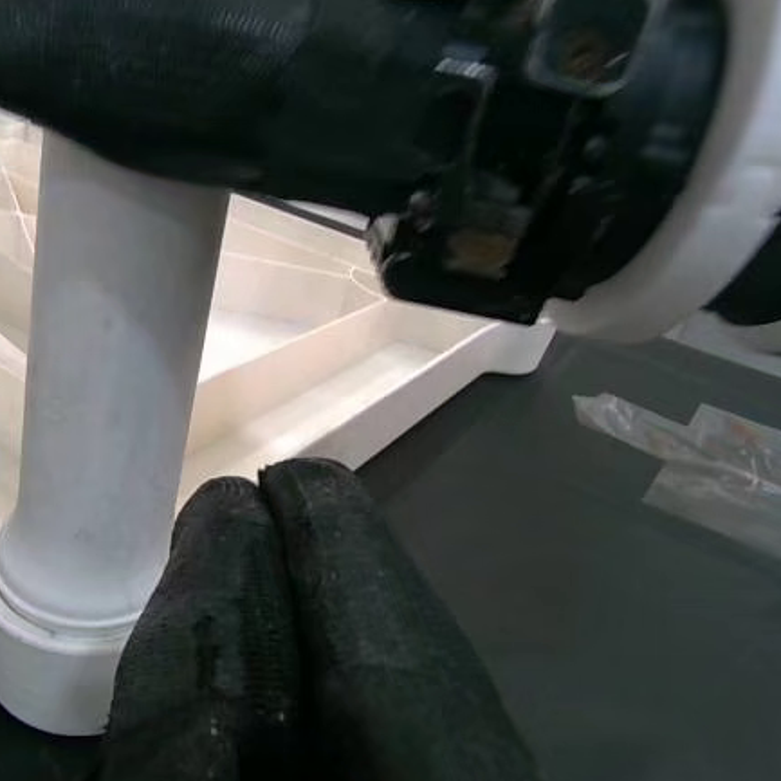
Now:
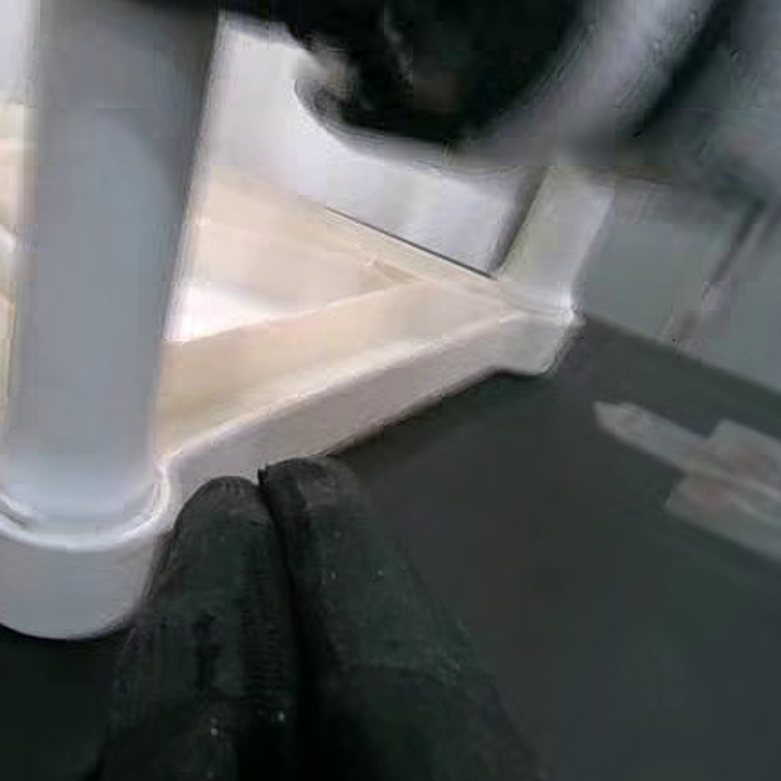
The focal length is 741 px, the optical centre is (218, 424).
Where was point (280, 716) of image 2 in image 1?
on the gripper
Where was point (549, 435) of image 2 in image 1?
[528, 433]
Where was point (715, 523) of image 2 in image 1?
[695, 514]
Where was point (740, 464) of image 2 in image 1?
[718, 450]
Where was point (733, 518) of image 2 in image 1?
[712, 507]
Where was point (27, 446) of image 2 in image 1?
moved
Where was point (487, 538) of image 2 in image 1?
[469, 545]
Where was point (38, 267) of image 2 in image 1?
moved
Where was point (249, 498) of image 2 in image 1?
on the gripper
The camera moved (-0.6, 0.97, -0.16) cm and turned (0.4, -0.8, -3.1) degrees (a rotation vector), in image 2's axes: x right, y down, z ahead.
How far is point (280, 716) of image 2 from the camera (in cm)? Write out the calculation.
Match in image 1: it moves with the camera, so can't triangulate
Depth ≈ 5.9 cm
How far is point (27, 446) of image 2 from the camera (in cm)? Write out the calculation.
Match in image 1: it moved, so can't triangulate
Depth ≈ 17.3 cm
